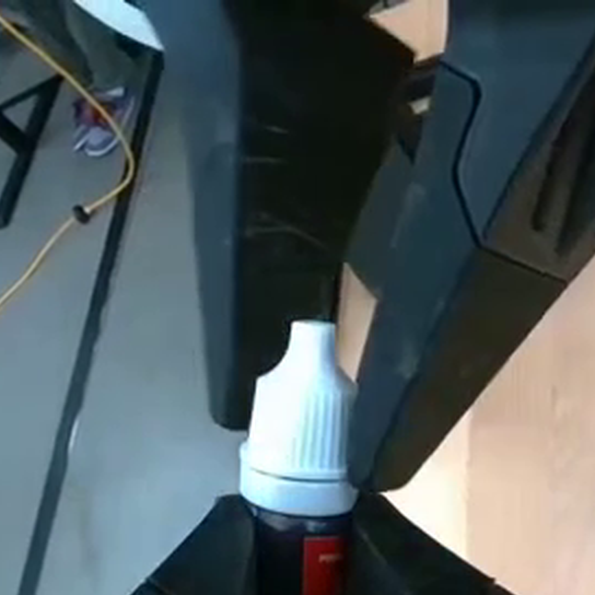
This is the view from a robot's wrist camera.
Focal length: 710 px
Q1. How wide must the gripper open to fit around the white cap located at (296, 484)? Reply in plain English.
A1. The real-world width of the white cap located at (296, 484) is close to 14 mm.

Q2. Determine the length of the white cap located at (296, 484). Reply in plain English.
A2. From one end to the other, the white cap located at (296, 484) is roughly 29 mm.

Q3. How far into the scene is the white cap located at (296, 484), counting from the camera? Reply in plain English.
A3. The white cap located at (296, 484) appears at a camera distance of 102 mm.

